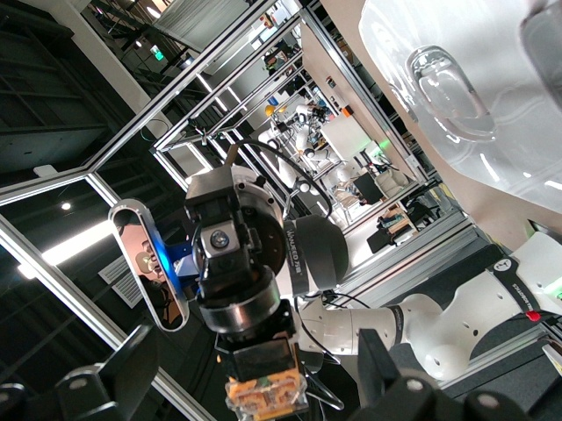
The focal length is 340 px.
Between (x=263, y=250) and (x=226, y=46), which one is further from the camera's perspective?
(x=226, y=46)

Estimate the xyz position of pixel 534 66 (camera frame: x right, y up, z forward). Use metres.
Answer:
(0.130, 0.075, 0.174)

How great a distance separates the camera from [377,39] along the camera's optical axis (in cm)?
37.3

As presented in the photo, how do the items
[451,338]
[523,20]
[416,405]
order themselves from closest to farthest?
[416,405], [523,20], [451,338]

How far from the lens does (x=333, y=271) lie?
1.425 ft

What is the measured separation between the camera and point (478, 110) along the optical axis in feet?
0.869

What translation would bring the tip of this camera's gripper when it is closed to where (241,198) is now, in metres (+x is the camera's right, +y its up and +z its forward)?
(-0.029, 0.072, 0.155)

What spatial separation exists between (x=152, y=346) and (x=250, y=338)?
0.144 m

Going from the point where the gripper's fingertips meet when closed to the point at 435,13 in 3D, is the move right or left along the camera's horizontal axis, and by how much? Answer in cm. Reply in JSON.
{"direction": "right", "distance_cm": 11.4}

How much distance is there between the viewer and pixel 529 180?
0.859ft

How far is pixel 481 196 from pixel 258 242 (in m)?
0.959

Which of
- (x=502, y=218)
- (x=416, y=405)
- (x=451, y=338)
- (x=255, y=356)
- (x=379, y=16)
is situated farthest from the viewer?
(x=502, y=218)

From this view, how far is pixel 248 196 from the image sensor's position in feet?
1.069

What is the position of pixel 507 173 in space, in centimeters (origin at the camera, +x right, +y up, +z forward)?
(19.4, 3.4, 29.3)

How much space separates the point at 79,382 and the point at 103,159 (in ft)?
5.044

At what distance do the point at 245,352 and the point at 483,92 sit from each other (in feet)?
0.869

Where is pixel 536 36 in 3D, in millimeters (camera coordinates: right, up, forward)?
(120, 83, 160)

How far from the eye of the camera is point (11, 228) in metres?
0.946

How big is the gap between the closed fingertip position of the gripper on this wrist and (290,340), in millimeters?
127

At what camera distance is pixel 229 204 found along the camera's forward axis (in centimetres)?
27.4

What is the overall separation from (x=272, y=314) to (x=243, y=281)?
0.040 m

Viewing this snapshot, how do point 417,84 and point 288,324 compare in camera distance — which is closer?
point 288,324

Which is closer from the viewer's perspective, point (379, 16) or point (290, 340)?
point (290, 340)

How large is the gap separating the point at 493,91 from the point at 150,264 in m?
0.291

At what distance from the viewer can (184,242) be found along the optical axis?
0.303m

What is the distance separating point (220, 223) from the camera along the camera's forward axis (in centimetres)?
26.7

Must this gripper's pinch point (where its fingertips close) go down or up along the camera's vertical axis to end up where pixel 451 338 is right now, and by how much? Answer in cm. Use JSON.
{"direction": "down", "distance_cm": 20.7}
